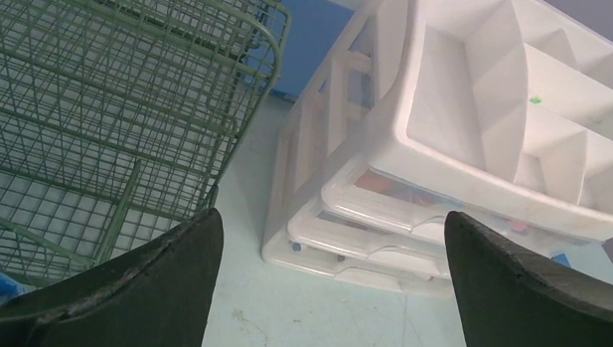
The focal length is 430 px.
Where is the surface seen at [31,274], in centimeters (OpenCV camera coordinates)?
(-20.7, 7.6, 33.5)

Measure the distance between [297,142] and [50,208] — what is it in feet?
0.709

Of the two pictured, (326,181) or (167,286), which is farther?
(326,181)

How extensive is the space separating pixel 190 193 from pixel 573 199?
32.9cm

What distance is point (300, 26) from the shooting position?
1.950 feet

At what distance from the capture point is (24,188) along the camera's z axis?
1.194ft

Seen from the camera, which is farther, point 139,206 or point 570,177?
point 139,206

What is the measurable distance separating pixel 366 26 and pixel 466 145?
128 mm

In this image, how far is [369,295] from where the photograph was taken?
446 millimetres

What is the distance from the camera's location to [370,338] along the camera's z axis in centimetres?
42.4

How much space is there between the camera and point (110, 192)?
1.272 ft

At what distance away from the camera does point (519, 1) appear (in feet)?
1.079

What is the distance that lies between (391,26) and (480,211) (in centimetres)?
15.1

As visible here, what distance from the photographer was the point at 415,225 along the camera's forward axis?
324mm

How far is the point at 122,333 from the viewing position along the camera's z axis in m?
0.085

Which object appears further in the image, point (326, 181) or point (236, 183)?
point (236, 183)

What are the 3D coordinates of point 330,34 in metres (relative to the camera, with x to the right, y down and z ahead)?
(0.035, -0.201, 0.613)
